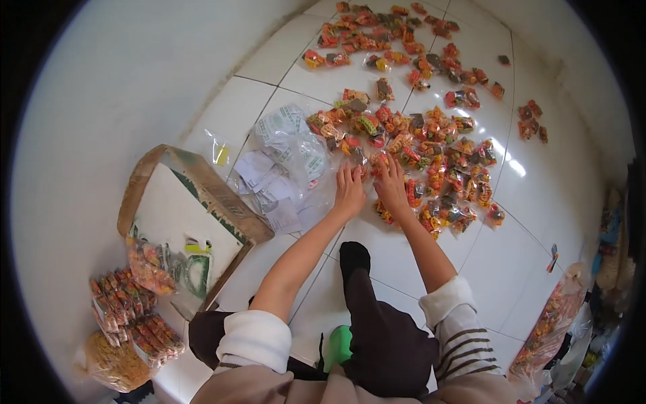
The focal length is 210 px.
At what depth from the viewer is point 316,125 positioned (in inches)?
20.74

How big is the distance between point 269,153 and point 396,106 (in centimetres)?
40.1

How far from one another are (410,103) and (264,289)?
2.048ft

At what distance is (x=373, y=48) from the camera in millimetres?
522

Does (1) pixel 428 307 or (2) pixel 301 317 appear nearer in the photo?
(1) pixel 428 307

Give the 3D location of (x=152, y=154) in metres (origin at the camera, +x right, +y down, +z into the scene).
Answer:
(-0.491, -0.156, 0.413)

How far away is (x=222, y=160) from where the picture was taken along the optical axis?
1.975ft

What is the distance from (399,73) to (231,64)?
0.626m

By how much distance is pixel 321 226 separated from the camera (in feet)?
1.250

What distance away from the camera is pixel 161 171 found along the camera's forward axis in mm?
442

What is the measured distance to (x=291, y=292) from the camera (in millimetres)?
283

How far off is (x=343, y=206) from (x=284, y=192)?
20.4 cm

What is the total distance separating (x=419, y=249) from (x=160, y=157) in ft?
2.282

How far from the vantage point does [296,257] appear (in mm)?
306

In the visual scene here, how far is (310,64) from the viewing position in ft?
1.811

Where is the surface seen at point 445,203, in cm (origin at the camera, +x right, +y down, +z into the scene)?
(33.6, -1.7, 51.3)

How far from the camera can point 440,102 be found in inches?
20.49

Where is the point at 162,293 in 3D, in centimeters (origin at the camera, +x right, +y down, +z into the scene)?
(-47.0, 24.0, 41.8)

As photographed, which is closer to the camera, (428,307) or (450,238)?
(428,307)

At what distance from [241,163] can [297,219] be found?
0.800ft
